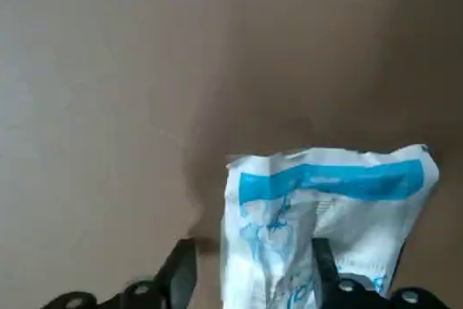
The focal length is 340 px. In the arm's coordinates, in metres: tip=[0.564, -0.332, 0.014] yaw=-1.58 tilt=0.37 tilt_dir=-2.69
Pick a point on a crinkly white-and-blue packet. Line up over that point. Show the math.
Crinkly white-and-blue packet: at (321, 227)
Spot straight below the gripper: (255, 251)
Error right in the image ≈ 0.026 m
Error up in the image ≈ 0.019 m
Image right, in the arm's axes = (cos(yaw), sin(yaw)) = (cos(-1.58), sin(-1.58)) = (-0.009, -1.000)
Image up, in the arm's axes = (-sin(yaw), cos(yaw)) = (1.000, -0.009)
Move = error right × image right + error up × image up = 0.026 × (-0.009, -1.000) + 0.019 × (1.000, -0.009) = (0.019, -0.026) m
Target = tip + move = (0.564, -0.332) + (0.019, -0.026) = (0.583, -0.358) m
Length of the move = √(0.019² + (-0.026)²) = 0.032 m
Lined up already (within 0.02 m)? 0.032 ≥ 0.02, so no
